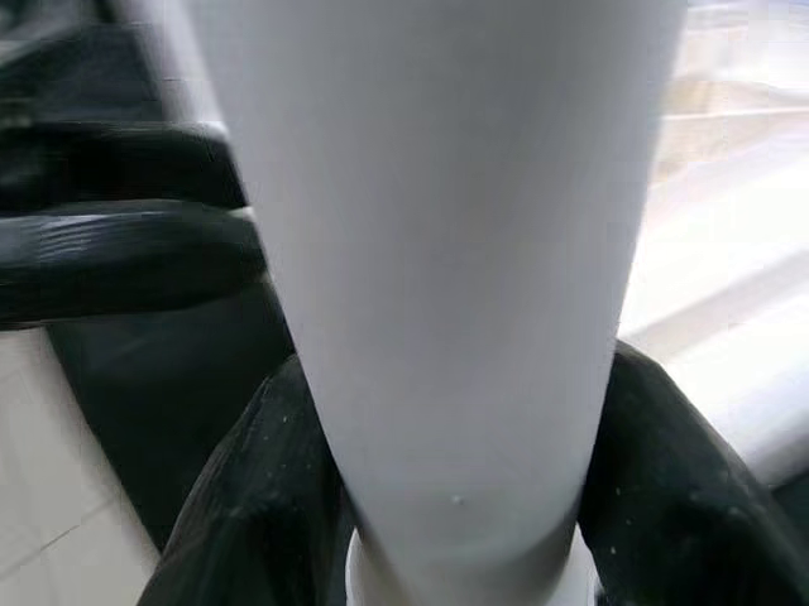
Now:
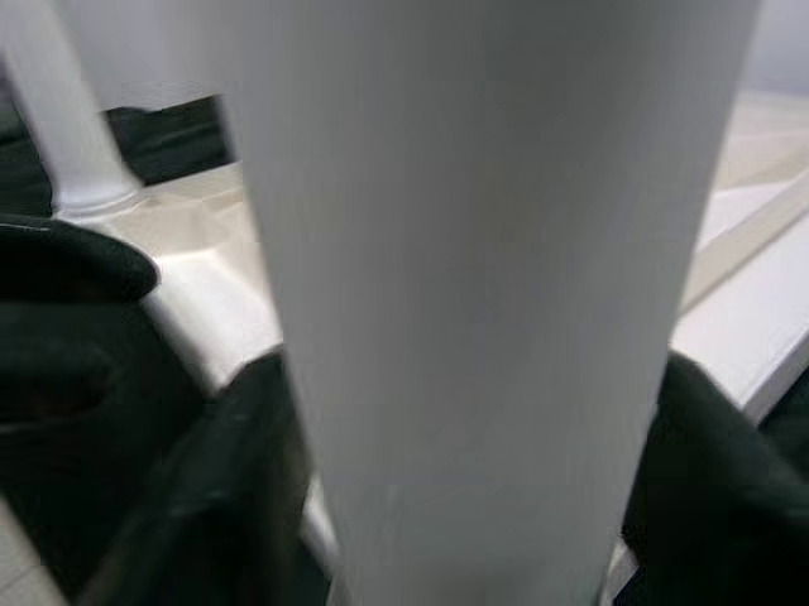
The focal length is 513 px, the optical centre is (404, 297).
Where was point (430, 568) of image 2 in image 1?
out of view
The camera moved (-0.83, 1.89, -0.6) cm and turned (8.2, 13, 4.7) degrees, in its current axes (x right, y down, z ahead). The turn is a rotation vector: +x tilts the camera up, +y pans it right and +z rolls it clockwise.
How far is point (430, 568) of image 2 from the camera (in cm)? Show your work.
Same point in image 1: out of view, so can't triangulate
Estimated depth: about 6.2 cm
